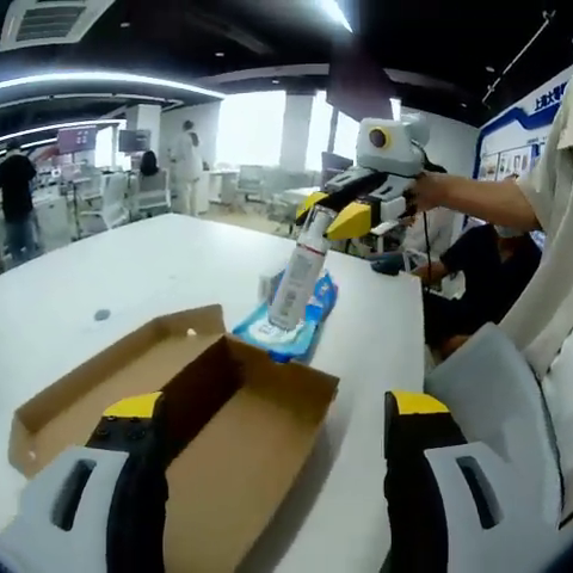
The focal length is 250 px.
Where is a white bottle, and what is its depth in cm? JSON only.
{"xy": [306, 263], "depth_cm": 21.9}
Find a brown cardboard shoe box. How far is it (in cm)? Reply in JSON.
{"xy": [245, 412], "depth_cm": 30.3}
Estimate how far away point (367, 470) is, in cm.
23.0
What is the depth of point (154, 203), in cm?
290.9
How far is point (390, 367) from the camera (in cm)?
40.0
